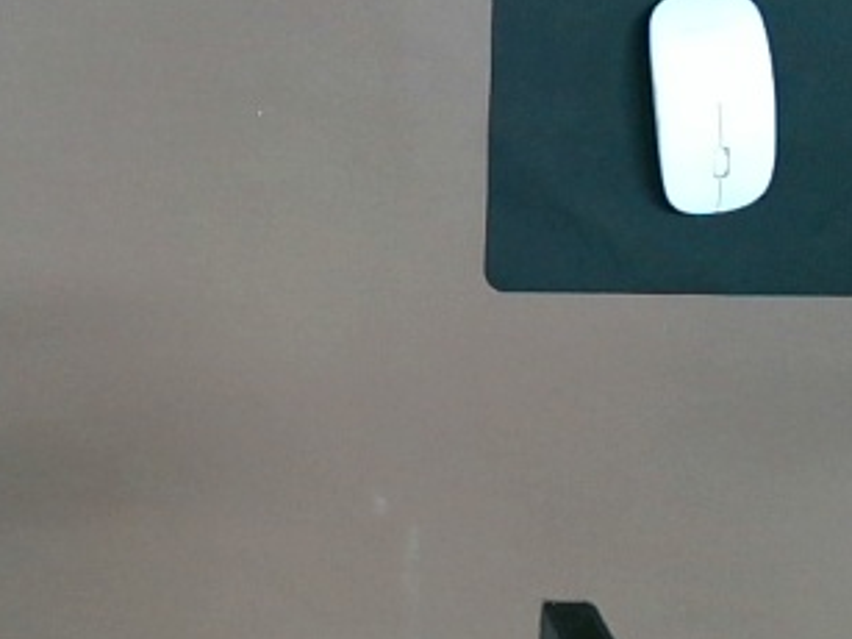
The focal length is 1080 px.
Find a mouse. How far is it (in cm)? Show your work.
Position in the image: (709, 31)
Opposite edges: (656, 105), (772, 95)
Span in pixels = √((772 − 656)² + (105 − 95)²) = 116 px
Real span ≈ 5.8 cm
Distance from the camera = focal length × real span / span in pixels = 1080 × 5.8 / 116 = 54.0 cm
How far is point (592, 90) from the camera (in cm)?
55.1
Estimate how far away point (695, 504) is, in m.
0.57
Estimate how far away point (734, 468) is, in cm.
57.3
